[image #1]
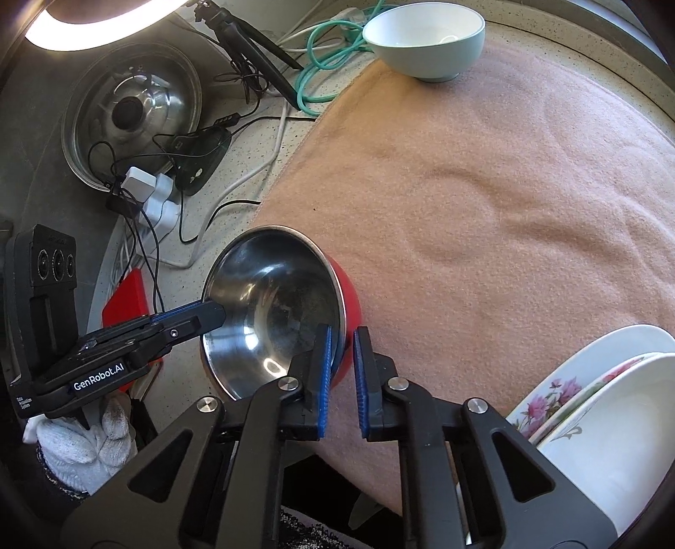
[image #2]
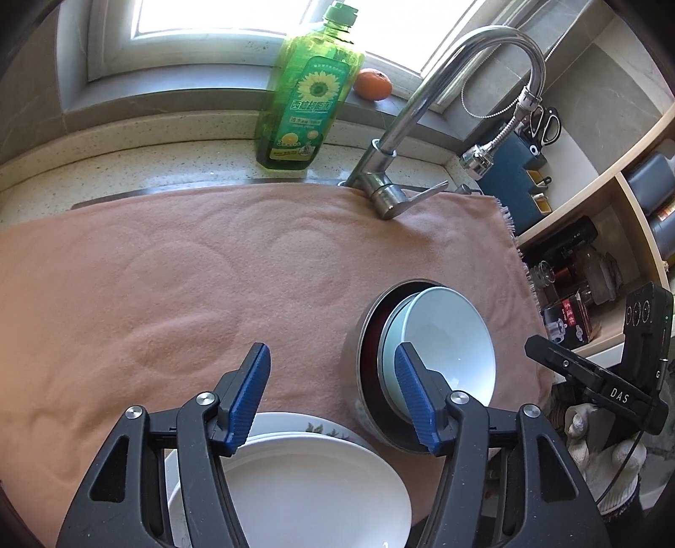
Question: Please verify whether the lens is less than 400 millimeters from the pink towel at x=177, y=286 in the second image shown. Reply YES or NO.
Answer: YES.

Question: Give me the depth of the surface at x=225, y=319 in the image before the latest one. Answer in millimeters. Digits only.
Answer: 165

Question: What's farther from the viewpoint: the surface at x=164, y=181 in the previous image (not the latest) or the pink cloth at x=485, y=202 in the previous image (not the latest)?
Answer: surface at x=164, y=181 in the previous image (not the latest)

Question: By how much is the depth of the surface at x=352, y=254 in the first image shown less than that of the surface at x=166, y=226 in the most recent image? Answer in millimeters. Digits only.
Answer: 30

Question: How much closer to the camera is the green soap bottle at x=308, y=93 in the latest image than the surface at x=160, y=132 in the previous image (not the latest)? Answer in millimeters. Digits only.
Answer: 123

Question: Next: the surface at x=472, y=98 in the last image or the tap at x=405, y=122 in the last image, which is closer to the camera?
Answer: tap at x=405, y=122 in the last image

